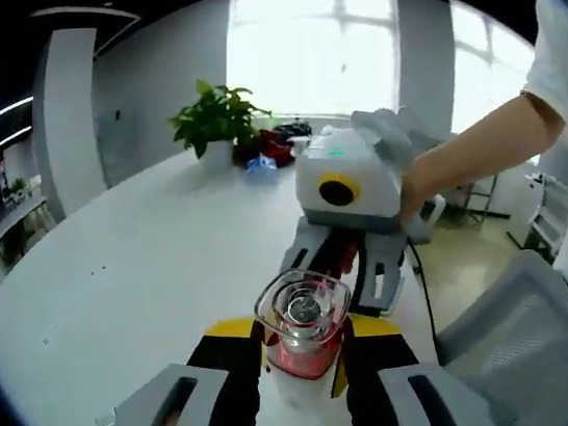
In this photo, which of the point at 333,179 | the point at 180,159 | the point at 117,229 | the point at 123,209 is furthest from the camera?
the point at 180,159

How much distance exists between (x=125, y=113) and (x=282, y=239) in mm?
3012

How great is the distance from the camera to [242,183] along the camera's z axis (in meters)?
0.715

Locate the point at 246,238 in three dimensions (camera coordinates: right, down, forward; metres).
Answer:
(-0.075, 0.050, 0.431)

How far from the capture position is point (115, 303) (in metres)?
0.264

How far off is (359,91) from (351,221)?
208.7cm

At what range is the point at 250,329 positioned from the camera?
88mm

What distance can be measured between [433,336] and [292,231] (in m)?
0.323

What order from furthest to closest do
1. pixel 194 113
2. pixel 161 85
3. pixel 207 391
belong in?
pixel 161 85, pixel 194 113, pixel 207 391

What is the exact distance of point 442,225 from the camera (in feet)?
5.925

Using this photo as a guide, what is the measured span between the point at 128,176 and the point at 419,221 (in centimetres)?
338.2

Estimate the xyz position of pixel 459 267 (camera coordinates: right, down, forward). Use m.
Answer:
(1.361, 0.412, 1.280)

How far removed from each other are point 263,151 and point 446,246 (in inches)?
67.23

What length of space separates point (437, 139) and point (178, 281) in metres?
2.334

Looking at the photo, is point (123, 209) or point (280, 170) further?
point (280, 170)

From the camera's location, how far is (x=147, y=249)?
0.399 meters

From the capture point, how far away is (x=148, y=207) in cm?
59.4

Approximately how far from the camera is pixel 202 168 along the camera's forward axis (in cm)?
91.5

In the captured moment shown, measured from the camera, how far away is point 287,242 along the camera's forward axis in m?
0.414

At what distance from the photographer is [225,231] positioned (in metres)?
0.455

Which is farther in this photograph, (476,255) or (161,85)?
(161,85)

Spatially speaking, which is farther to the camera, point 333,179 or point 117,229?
point 117,229

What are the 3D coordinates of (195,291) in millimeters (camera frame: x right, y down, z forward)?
(-138, 119, 305)
